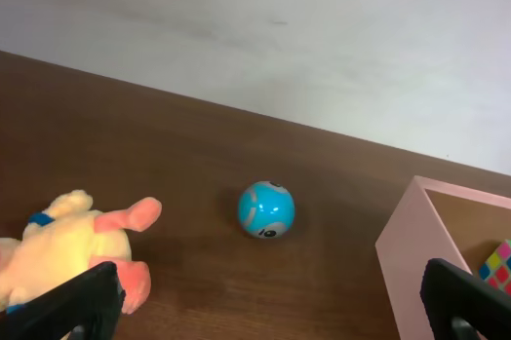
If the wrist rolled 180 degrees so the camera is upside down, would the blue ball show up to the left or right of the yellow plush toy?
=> left
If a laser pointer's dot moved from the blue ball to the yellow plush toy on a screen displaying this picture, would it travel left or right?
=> left
